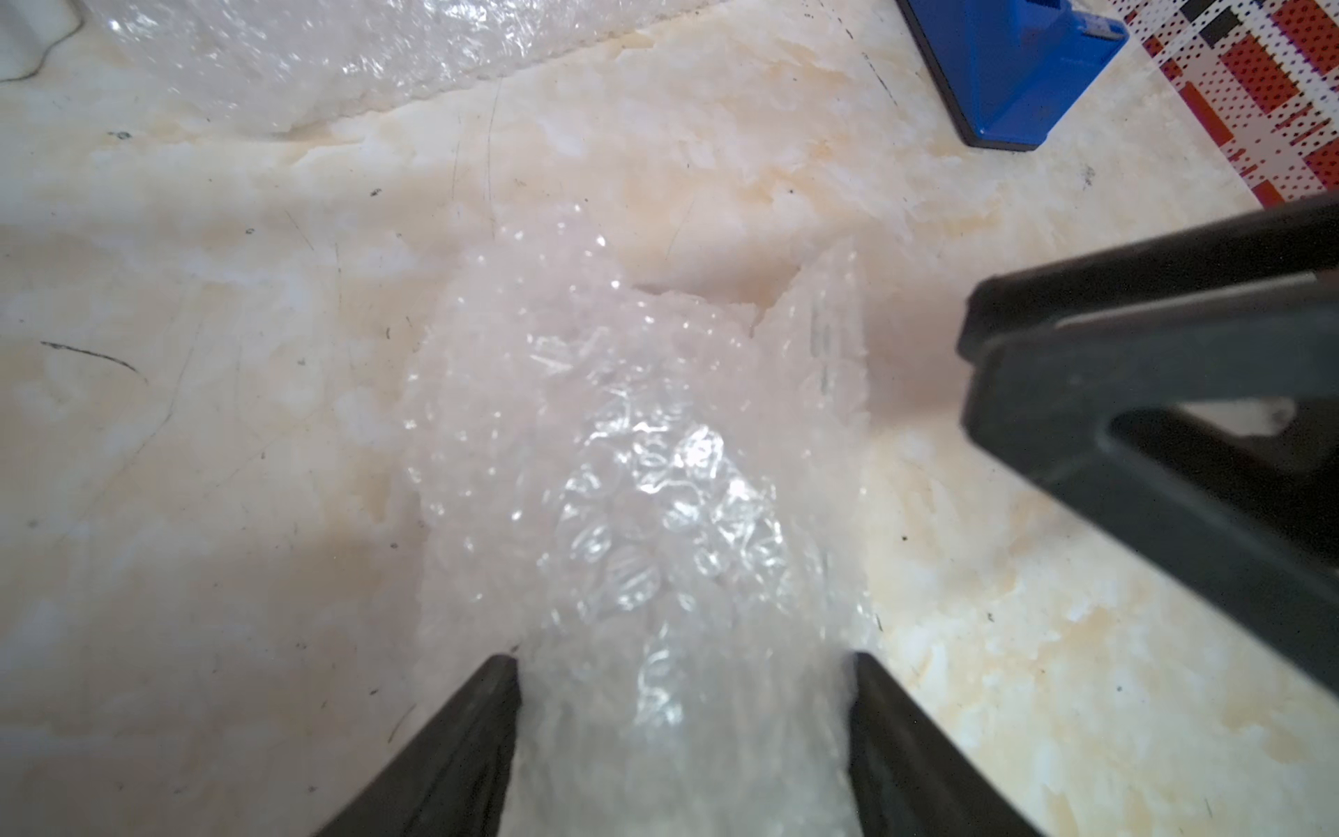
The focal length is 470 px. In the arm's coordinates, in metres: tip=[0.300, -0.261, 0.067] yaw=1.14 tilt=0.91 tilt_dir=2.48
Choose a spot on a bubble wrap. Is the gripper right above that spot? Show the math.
Bubble wrap: pixel (276, 65)
Spot straight below the gripper: (624, 663)
Offset right in the picture: about -0.116 m
Offset up in the picture: about 0.148 m
Picture right, in the arm's axes = (cos(yaw), sin(yaw)) = (cos(1.14), sin(1.14)) = (0.418, 0.909)
Picture up, in the arm's axes = (-sin(yaw), cos(yaw)) = (-0.909, 0.418)
Move = offset right * picture right + offset up * picture up = -0.116 * (0.418, 0.909) + 0.148 * (-0.909, 0.418) = (-0.183, -0.044) m
Goal = tip + move = (0.300, -0.261) + (-0.183, -0.044) = (0.117, -0.305) m
Distance to move = sqrt((-0.183)^2 + (-0.044)^2) = 0.188 m
Lined up (within 0.02 m)? 0.188 >= 0.02, so no
